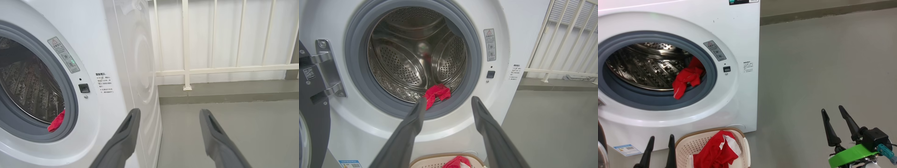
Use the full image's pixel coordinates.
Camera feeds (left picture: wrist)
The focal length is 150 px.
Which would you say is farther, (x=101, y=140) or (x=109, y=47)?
(x=101, y=140)

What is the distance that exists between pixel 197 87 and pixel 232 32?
18.72 inches

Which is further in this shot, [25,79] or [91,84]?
[25,79]

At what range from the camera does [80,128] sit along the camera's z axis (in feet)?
1.378

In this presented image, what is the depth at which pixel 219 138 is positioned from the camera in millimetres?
74

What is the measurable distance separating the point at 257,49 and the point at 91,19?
1.183m

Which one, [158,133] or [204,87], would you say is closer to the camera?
[158,133]

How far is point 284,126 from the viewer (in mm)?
711

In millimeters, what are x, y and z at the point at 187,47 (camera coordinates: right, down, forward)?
(266, -253, 1016)

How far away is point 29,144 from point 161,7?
99.5 centimetres

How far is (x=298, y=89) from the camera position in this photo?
2.987ft

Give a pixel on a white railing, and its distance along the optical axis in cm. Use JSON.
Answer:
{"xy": [244, 67], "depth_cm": 102.9}

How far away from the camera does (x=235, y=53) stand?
1.065m

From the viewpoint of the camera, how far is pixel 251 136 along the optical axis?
693 millimetres

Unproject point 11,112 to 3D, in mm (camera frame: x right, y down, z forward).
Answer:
(-445, 93, 507)

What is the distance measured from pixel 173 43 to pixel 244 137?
0.755m

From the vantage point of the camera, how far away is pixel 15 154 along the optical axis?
49.3 cm

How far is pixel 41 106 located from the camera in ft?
2.159
